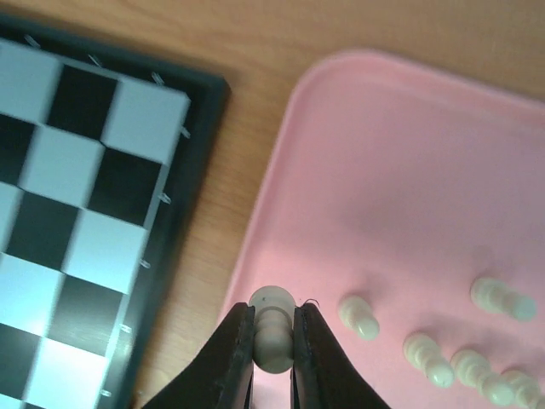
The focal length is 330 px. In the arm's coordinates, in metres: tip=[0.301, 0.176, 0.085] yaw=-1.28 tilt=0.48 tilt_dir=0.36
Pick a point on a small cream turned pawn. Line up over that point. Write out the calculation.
Small cream turned pawn: at (356, 315)
Going straight down, the gripper lands at: (276, 322)
Offset right in the image ≈ 0.033 m
Offset up in the image ≈ -0.014 m, after correcting for the viewing angle (in raw pixels, the point is above the landing spot)
Image right, in the arm's axes = (cos(yaw), sin(yaw)) = (cos(-1.28), sin(-1.28)) = (0.287, -0.958)
Image up, in the arm's axes = (-sin(yaw), cos(yaw)) = (0.958, 0.287)
Move = offset right × image right + offset up × image up = 0.033 × (0.287, -0.958) + (-0.014) × (0.958, 0.287) = (-0.004, -0.036) m
Goal = tip + move = (0.301, 0.176) + (-0.004, -0.036) = (0.297, 0.140) m
Distance to move = √((-0.004)² + (-0.036)²) = 0.036 m
Lined up before the move (within 0.02 m)? 0.036 ≥ 0.02, so no
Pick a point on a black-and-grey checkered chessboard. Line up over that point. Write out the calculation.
Black-and-grey checkered chessboard: at (106, 135)
Going straight down, the gripper lands at: (276, 322)
Offset right in the image ≈ -0.082 m
Offset up in the image ≈ 0.066 m
Image right, in the arm's axes = (cos(yaw), sin(yaw)) = (cos(-1.28), sin(-1.28)) = (0.287, -0.958)
Image up, in the arm's axes = (-sin(yaw), cos(yaw)) = (0.958, 0.287)
Move = offset right × image right + offset up × image up = -0.082 × (0.287, -0.958) + 0.066 × (0.958, 0.287) = (0.040, 0.097) m
Goal = tip + move = (0.301, 0.176) + (0.040, 0.097) = (0.341, 0.273) m
Distance to move = √(0.040² + 0.097²) = 0.105 m
Lined up before the move (within 0.02 m)? 0.105 ≥ 0.02, so no
